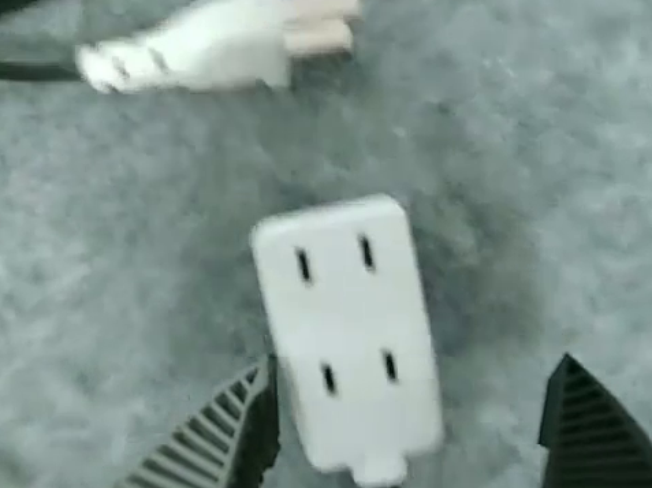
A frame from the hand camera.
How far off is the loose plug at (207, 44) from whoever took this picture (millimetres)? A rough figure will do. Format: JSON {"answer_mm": 119}
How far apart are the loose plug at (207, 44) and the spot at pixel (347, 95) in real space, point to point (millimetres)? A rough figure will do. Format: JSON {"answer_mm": 33}
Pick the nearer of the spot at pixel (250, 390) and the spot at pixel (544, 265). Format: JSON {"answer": "spot at pixel (250, 390)"}
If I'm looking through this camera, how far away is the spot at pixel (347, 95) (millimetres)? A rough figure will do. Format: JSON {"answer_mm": 137}
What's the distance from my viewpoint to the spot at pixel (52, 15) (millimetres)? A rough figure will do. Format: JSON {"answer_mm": 138}
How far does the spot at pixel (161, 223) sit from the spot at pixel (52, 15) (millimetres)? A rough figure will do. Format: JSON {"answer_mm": 51}
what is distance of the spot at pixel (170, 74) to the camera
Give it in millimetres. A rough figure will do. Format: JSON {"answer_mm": 125}
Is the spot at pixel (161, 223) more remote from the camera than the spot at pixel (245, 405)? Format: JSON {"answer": true}
